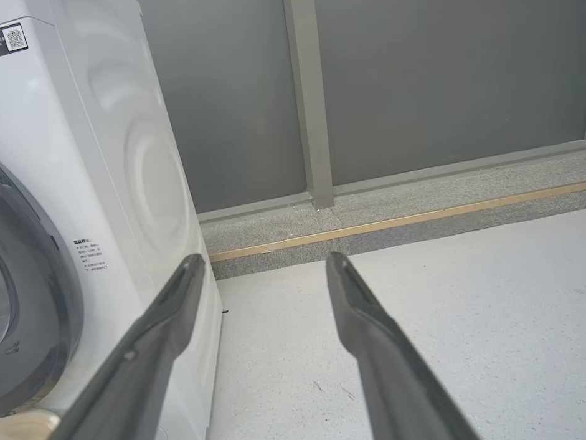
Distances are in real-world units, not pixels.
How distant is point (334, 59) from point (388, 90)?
285 millimetres

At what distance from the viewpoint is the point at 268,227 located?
131.9 centimetres

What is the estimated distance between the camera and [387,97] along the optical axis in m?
1.46

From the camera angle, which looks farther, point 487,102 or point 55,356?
point 487,102

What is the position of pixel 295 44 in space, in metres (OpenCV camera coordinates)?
(0.004, -0.654, 1.193)

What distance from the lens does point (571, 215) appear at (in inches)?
51.54

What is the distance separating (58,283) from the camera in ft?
1.18

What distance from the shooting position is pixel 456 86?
1.51 meters

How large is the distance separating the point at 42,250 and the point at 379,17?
4.853ft

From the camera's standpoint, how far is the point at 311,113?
50.16 inches

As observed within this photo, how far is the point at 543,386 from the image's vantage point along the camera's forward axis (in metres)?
0.64

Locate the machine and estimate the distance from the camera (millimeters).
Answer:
(136, 149), 527 millimeters

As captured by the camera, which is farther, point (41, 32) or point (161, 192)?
point (161, 192)

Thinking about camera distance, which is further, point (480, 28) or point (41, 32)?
point (480, 28)

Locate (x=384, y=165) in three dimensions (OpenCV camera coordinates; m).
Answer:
(0.441, -0.265, 1.571)

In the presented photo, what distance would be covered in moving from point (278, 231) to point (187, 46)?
824 millimetres

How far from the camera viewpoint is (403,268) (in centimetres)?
112.3

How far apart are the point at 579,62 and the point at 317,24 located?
4.385 feet
